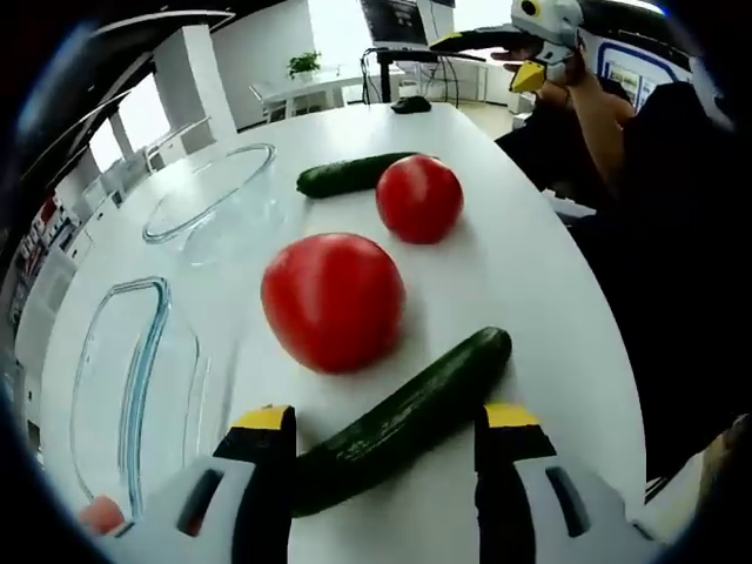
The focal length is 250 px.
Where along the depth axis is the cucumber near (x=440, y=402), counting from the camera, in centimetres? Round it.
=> 10cm
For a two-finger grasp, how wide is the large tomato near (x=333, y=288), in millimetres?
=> 66mm
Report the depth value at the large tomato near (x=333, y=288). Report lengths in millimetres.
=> 99mm
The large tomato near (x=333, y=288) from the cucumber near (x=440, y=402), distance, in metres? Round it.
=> 0.07m
